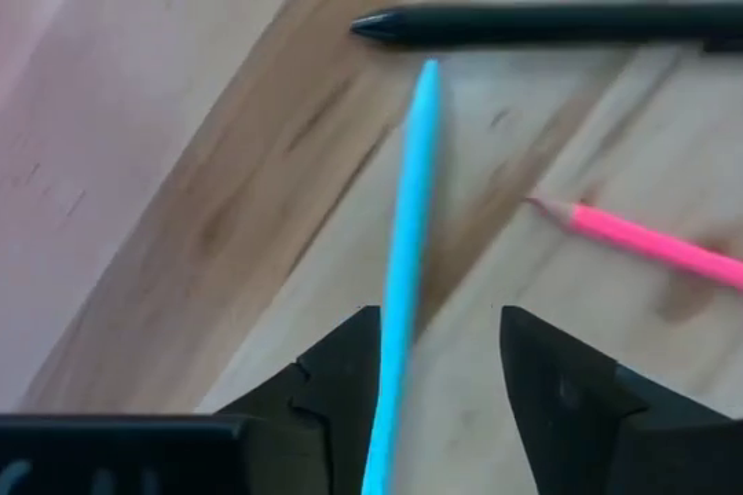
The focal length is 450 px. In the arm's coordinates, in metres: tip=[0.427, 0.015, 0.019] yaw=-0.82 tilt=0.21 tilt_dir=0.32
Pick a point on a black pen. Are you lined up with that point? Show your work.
Black pen: pixel (597, 25)
Going straight down, the gripper lands at: (432, 298)
Gap right in the image ≈ 0.047 m
Gap up in the image ≈ 0.079 m
Image right, in the arm's axes = (cos(yaw), sin(yaw)) = (cos(-0.82), sin(-0.82)) = (0.682, -0.731)
Image up, in the arm's axes = (-sin(yaw), cos(yaw)) = (0.731, 0.682)
Move = gap right · image right + gap up · image up = 0.047 · (0.682, -0.731) + 0.079 · (0.731, 0.682) = (0.090, 0.020) m
Goal = tip + move = (0.427, 0.015) + (0.090, 0.020) = (0.517, 0.035) m
Distance to move = √(0.090² + 0.020²) = 0.092 m
Lined up (within 0.02 m)? 0.092 ≥ 0.02, so no
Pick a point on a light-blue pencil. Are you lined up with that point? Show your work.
Light-blue pencil: pixel (407, 248)
Going straight down, the gripper lands at: (432, 298)
Gap right in the image ≈ -0.008 m
Gap up in the image ≈ 0.016 m
Image right, in the arm's axes = (cos(yaw), sin(yaw)) = (cos(-0.82), sin(-0.82)) = (0.682, -0.731)
Image up, in the arm's axes = (-sin(yaw), cos(yaw)) = (0.731, 0.682)
Move = gap right · image right + gap up · image up = -0.008 · (0.682, -0.731) + 0.016 · (0.731, 0.682) = (0.006, 0.017) m
Goal = tip + move = (0.427, 0.015) + (0.006, 0.017) = (0.433, 0.032) m
Distance to move = √(0.006² + 0.017²) = 0.018 m
Lined up (within 0.02 m)? 0.018 < 0.02, so yes
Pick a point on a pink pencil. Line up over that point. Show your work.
Pink pencil: pixel (692, 259)
Going straight down, the gripper lands at: (432, 298)
Gap right in the image ≈ 0.082 m
Gap up in the image ≈ 0.011 m
Image right, in the arm's axes = (cos(yaw), sin(yaw)) = (cos(-0.82), sin(-0.82)) = (0.682, -0.731)
Image up, in the arm's axes = (-sin(yaw), cos(yaw)) = (0.731, 0.682)
Move = gap right · image right + gap up · image up = 0.082 · (0.682, -0.731) + 0.011 · (0.731, 0.682) = (0.064, -0.052) m
Goal = tip + move = (0.427, 0.015) + (0.064, -0.052) = (0.491, -0.037) m
Distance to move = √(0.064² + (-0.052)²) = 0.082 m
Lined up before the move (within 0.02 m)? 0.082 ≥ 0.02, so no
